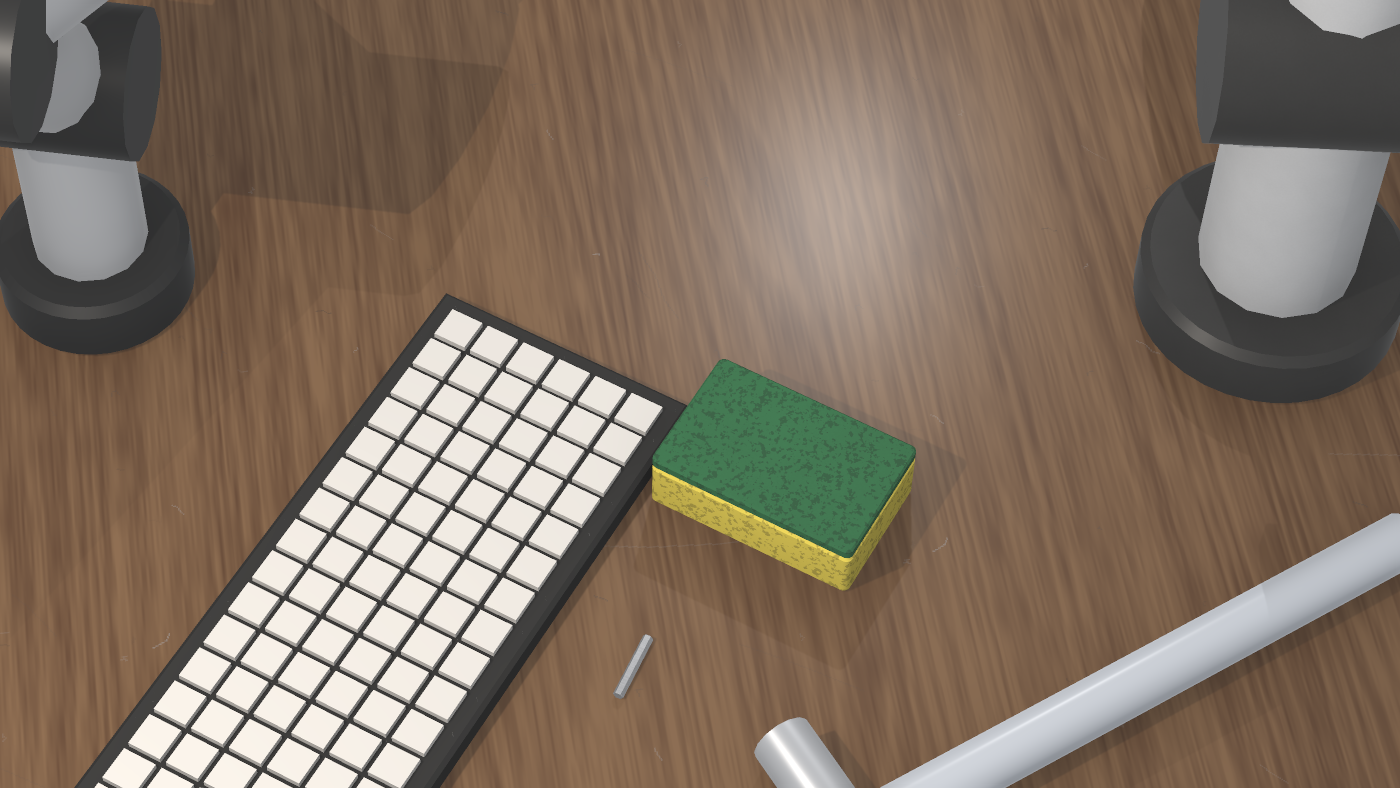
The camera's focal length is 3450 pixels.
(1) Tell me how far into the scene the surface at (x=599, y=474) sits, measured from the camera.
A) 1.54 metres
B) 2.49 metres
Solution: A
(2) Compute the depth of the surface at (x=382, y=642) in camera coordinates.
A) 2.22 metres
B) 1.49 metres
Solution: B
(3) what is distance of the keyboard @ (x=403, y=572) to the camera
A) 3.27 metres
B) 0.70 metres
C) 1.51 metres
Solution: C
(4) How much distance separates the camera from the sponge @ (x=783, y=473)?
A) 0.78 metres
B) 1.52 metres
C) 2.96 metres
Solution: B
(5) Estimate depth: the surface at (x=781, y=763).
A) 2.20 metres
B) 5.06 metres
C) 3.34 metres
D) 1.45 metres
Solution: D
